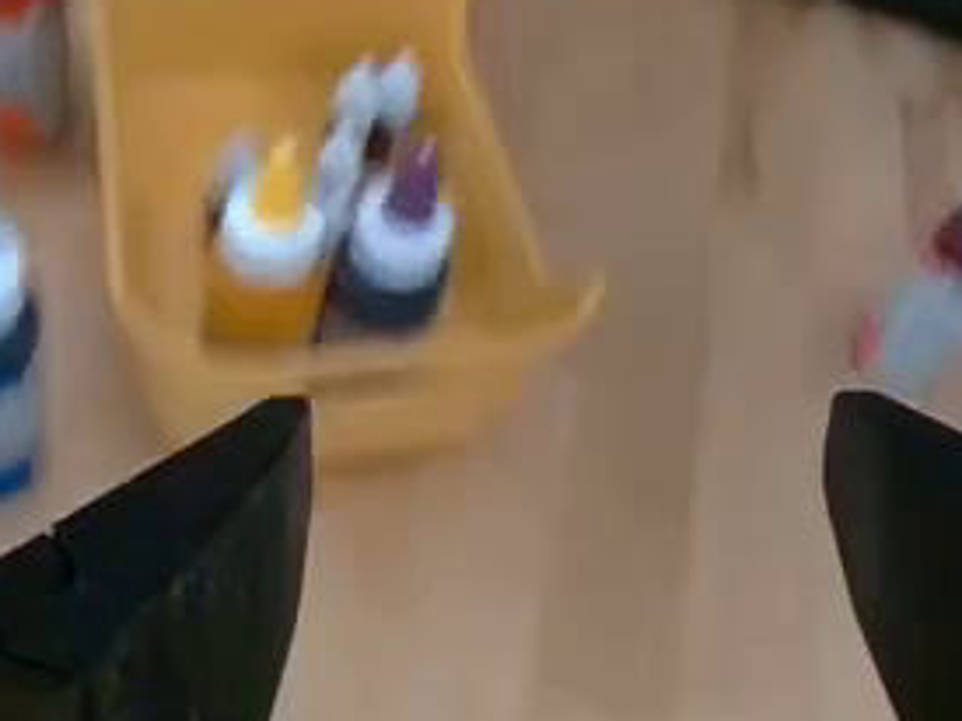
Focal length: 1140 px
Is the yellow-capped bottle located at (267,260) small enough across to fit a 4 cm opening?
Yes.
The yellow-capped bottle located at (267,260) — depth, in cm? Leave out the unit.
30.3
